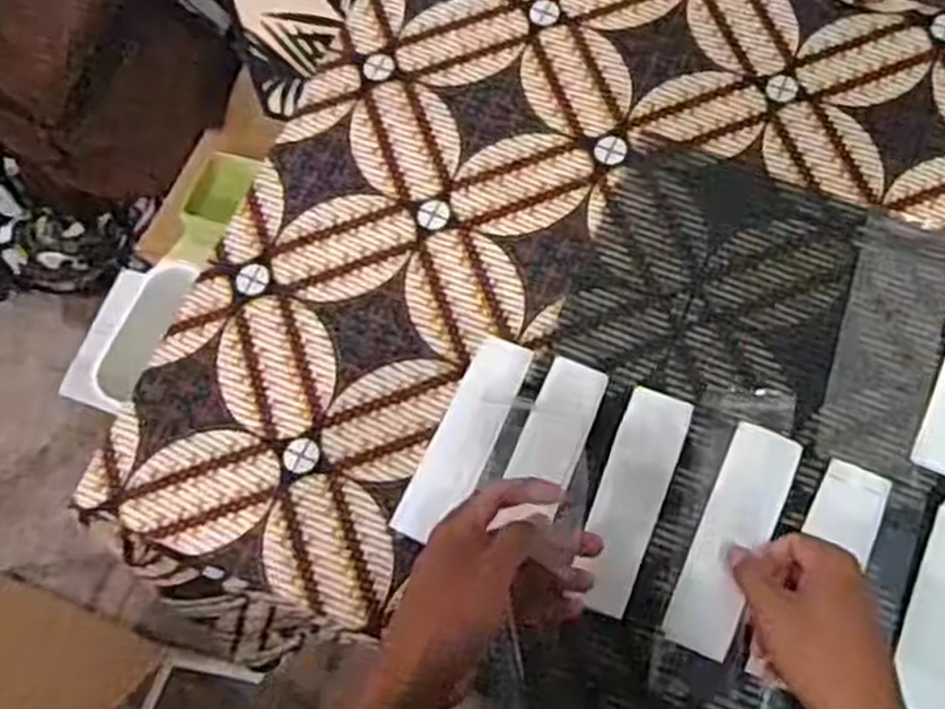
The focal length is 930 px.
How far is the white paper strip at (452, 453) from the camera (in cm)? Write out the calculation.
Edge pixels: (513, 343), (414, 543)
Physical size: about 16.2 cm
Size in pixels = sqrt((513 - 414)^2 + (543 - 343)^2) = 223 px
Distance from the camera = focal length * physical size / size in pixels = 930 * 16.2 / 223 = 67.6 cm
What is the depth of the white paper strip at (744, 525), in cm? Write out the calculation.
Edge pixels: (772, 430), (689, 651)
Physical size: about 16.0 cm
Size in pixels = sqrt((772 - 689)^2 + (651 - 430)^2) = 236 px
Distance from the camera = focal length * physical size / size in pixels = 930 * 16.0 / 236 = 63.1 cm
